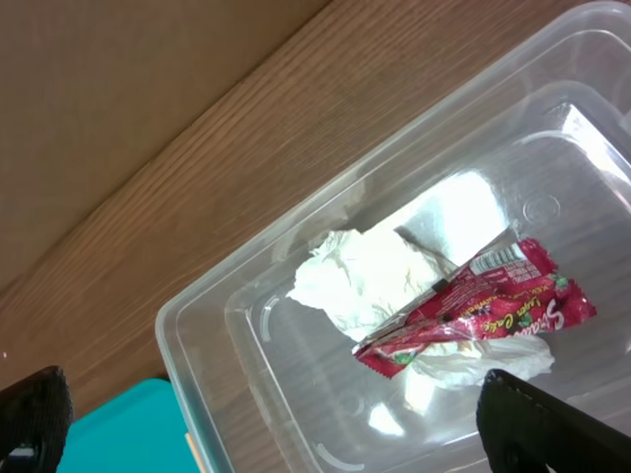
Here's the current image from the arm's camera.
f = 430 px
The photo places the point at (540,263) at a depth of 0.274 m.
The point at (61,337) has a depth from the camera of 0.486 m.
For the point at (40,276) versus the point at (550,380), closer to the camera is the point at (550,380).
